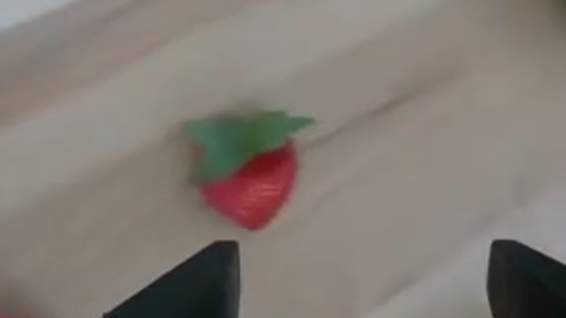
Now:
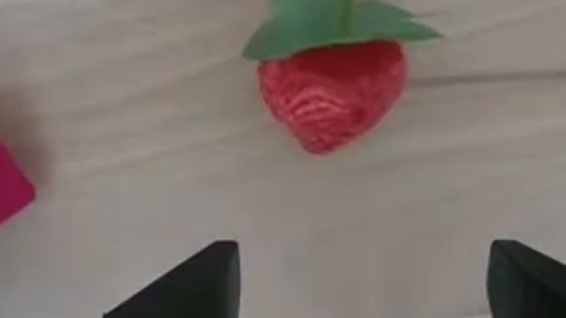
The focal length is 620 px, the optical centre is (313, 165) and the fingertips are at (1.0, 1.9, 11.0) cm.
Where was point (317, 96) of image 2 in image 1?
[258, 189]
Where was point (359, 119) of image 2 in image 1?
[284, 192]
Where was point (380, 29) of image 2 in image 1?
[281, 130]
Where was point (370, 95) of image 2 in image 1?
[288, 174]
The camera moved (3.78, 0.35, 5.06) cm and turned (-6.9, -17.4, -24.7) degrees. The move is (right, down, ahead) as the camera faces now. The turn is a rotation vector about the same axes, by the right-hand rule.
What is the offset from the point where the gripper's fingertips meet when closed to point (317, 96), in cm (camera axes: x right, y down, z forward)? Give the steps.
Match in image 1: (258, 189)
Lens distortion: small
With the camera's turn undone = (258, 189) rotated by (6.9, 17.4, 24.7) degrees = (454, 131)
Parallax in x = 454 − 317 = 137 px
Pixels from centre = 454 − 313 = 141 px
Depth = (focal length × move right − pixels from centre × move ahead) ÷ parallax = (620 × 3.78 − 141 × 5.06) ÷ 137 = (2343.6 − 713.46) ÷ 137 = 1630.14 ÷ 137 = 11.9 cm
Right of the camera = (x − centre x) × depth ÷ focal length = (317 − 313) × 11.9 ÷ 620 = 0.1 cm
Down from the camera = (y − centre y) × depth ÷ focal length = (96 − 165) × 11.9 ÷ 620 = -1.3 cm
Offset = (right, down, depth) − fingertips = (0.1, -1.3, 11.9) − (1.0, 1.9, 11.0) = (-0.9, -3.2, 0.9) cm
If I closed now, would that point be between the fingertips? no
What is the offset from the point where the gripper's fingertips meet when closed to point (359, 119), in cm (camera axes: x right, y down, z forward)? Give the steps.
Match in image 1: (284, 192)
Lens distortion: small
With the camera's turn undone = (284, 192) rotated by (6.9, 17.4, 24.7) degrees = (478, 145)
Parallax in x = 478 − 359 = 119 px
Pixels from centre = 478 − 313 = 165 px
Depth = (focal length × move right − pixels from centre × move ahead) ÷ parallax = (620 × 3.78 − 165 × 5.06) ÷ 119 = (2343.6 − 834.9) ÷ 119 = 1508.7 ÷ 119 = 12.7 cm
Right of the camera = (x − centre x) × depth ÷ focal length = (359 − 313) × 12.7 ÷ 620 = 0.9 cm
Down from the camera = (y − centre y) × depth ÷ focal length = (119 − 165) × 12.7 ÷ 620 = -0.9 cm
Offset = (right, down, depth) − fingertips = (0.9, -0.9, 12.7) − (1.0, 1.9, 11.0) = (-0.1, -2.8, 1.7) cm
If I closed now, would that point be between the fingertips? no
